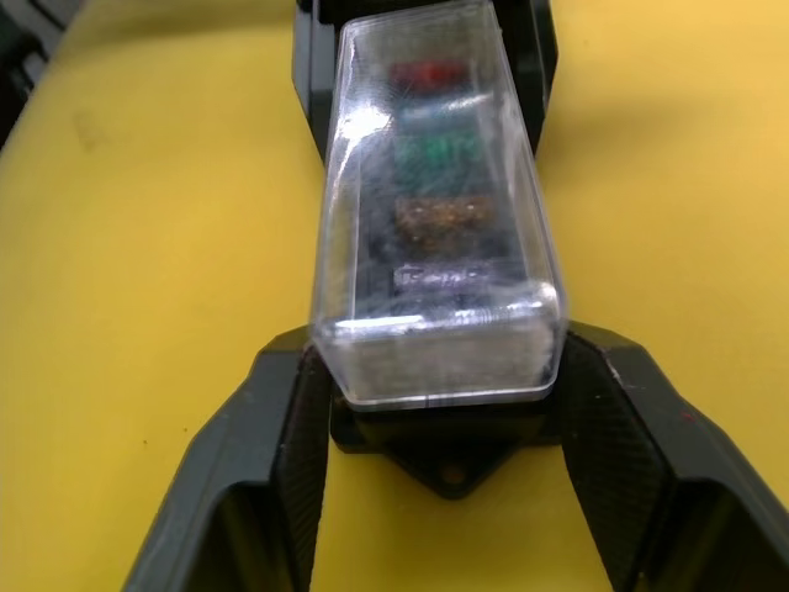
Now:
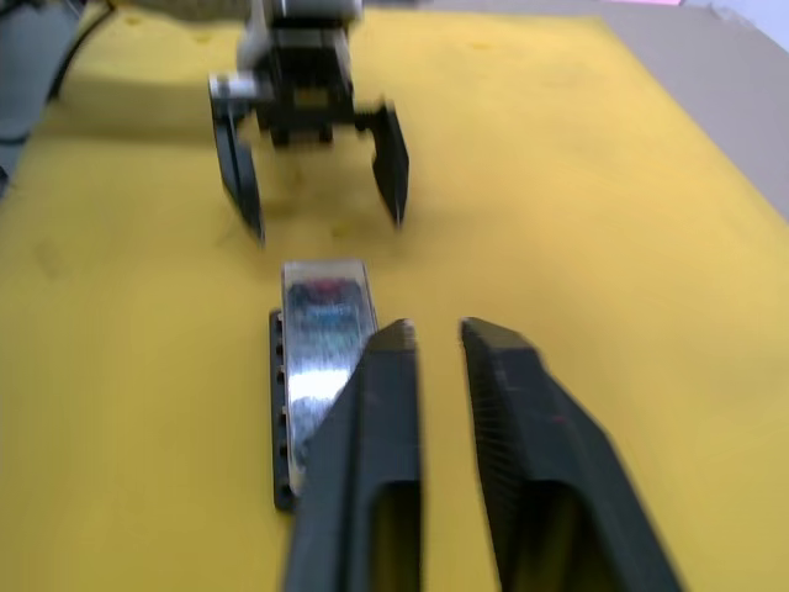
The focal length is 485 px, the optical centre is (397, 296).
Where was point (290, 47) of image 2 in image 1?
out of view
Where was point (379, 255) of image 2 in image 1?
hidden
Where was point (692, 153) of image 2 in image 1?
out of view
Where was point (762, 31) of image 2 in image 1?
out of view
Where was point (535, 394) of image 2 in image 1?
on the gripper
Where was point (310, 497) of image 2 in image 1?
on the gripper
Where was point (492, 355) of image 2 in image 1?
on the gripper
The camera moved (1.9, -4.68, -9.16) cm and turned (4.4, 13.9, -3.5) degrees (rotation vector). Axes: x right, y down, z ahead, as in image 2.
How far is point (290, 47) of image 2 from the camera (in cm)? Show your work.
Same point in image 1: out of view, so can't triangulate
Depth: about 23.9 cm
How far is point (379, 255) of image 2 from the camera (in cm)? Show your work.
Same point in image 1: hidden, so can't triangulate
Depth: about 28.0 cm
